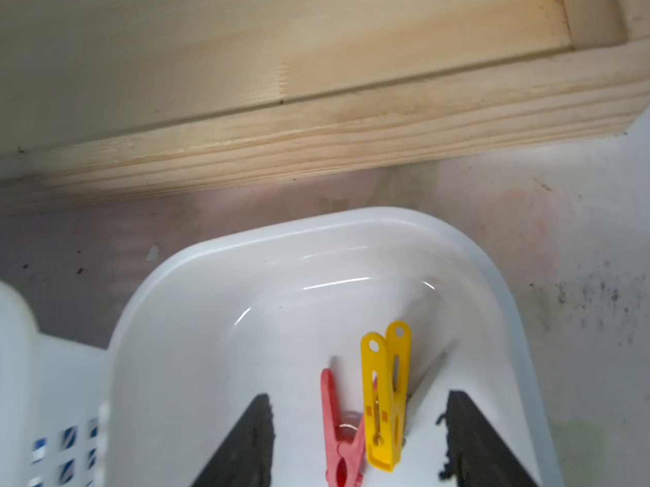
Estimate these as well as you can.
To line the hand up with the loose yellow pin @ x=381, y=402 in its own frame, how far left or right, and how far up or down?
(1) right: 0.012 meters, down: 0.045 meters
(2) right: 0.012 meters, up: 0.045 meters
1

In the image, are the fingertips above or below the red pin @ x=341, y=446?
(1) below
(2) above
2

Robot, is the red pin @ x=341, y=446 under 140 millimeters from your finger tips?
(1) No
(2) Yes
2

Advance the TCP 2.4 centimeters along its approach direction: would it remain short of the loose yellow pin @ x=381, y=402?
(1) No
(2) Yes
2

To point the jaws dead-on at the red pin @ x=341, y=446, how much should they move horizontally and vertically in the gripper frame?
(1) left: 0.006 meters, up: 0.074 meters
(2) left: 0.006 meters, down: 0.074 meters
2

